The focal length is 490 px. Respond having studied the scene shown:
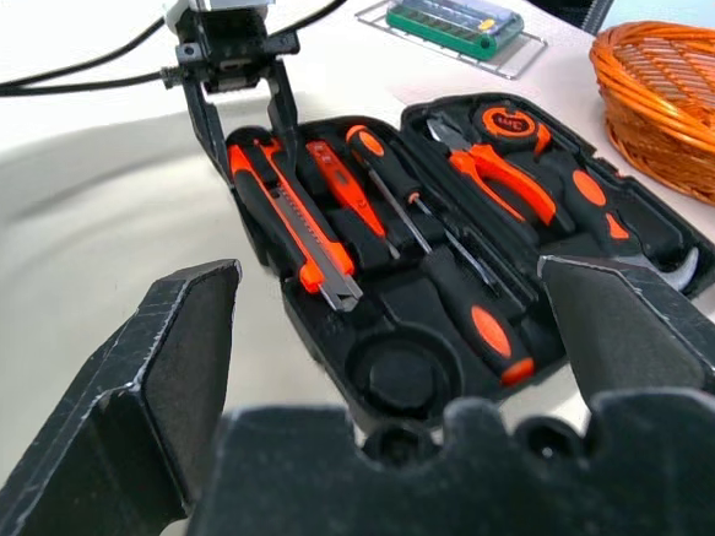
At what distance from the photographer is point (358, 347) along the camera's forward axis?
250 mm

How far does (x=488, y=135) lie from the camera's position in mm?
371

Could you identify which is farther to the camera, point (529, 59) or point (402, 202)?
point (529, 59)

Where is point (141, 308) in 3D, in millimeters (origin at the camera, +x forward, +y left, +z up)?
(71, 32, -6)

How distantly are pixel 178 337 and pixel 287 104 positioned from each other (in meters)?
0.258

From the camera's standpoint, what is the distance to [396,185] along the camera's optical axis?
1.065 feet

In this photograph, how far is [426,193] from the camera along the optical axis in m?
0.332

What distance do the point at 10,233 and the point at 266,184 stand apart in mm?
158

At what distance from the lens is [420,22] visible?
1.798 ft

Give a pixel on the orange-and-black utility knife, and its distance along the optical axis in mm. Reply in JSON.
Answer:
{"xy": [293, 229], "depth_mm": 269}

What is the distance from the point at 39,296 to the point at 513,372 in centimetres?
25.5

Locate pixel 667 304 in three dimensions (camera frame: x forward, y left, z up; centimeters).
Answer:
(6.7, -4.3, -0.5)

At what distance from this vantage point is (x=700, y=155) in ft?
1.108

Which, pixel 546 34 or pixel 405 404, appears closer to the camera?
pixel 405 404

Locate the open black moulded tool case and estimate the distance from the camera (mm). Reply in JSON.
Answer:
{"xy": [384, 378], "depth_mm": 240}

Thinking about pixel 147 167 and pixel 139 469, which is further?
pixel 147 167

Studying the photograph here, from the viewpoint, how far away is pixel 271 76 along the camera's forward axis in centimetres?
29.5

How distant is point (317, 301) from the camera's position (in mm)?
262

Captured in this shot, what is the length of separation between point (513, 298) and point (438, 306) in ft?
0.156
